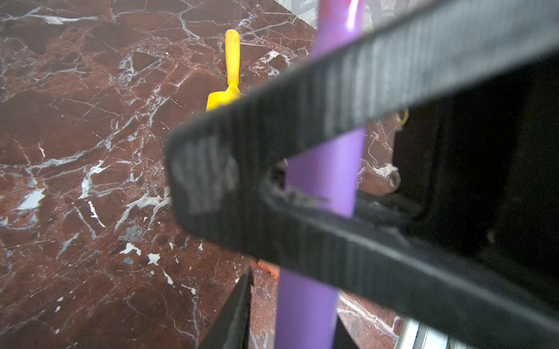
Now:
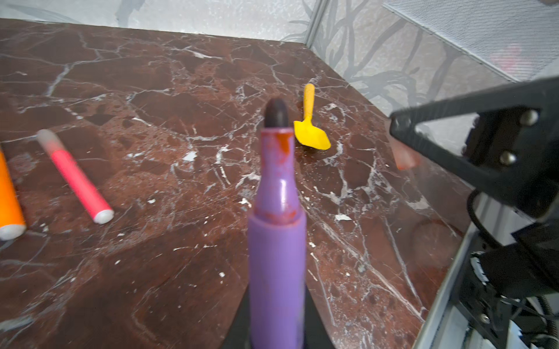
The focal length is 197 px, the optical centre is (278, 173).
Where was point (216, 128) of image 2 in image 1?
[83, 138]
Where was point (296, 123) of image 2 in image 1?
[213, 96]
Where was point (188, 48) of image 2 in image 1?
[34, 12]
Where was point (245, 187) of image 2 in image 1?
[131, 224]
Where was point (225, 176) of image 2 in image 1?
[96, 216]
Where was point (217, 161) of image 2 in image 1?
[82, 195]
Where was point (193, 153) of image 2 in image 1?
[38, 193]
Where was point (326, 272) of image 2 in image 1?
[261, 318]
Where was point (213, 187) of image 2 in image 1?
[74, 241]
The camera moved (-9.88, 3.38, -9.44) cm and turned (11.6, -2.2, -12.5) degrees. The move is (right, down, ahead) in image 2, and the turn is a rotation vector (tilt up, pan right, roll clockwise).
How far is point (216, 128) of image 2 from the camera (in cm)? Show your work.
In image 1: (83, 138)
Lens distortion: small
Without the rotation = (83, 138) rotated by (-11.6, 2.2, 12.5) degrees = (111, 141)
Disparity in x = 111 - 216 = -105 px
Pixels from centre = 111 - 278 = -167 px
Depth = (focal length * move right - pixels from centre * move ahead) / disparity = (197 * (-9.88) - (-167) * (-9.44)) / (-105) = (-1946.36 - 1576.48) / (-105) = -3522.84 / (-105) = 33.6 cm
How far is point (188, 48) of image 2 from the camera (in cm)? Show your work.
In image 1: (34, 12)
Lens distortion: small, but non-square pixels can throw off triangulation
Estimated depth ~ 45.4 cm
